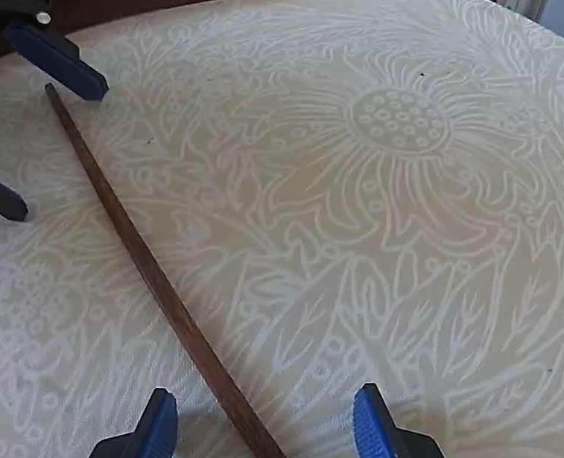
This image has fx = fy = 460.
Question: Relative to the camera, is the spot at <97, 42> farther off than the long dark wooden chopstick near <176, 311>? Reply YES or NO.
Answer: YES.

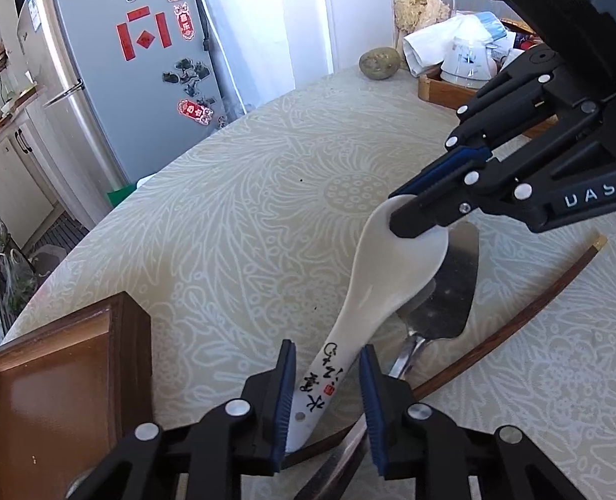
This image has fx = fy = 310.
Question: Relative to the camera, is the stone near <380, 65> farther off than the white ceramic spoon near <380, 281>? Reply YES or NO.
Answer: YES.

